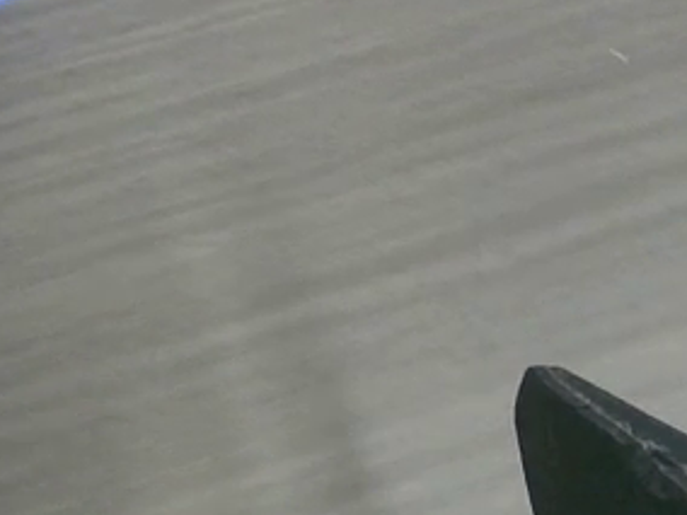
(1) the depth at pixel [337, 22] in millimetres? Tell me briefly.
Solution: The camera is 350 mm from pixel [337, 22].
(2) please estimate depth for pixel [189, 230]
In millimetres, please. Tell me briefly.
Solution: Pixel [189, 230] sits about 324 mm away.
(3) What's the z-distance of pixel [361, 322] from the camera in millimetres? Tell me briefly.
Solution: It's about 318 mm away.
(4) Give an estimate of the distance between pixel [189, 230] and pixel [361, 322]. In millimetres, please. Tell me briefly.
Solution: The distance is about 67 mm.
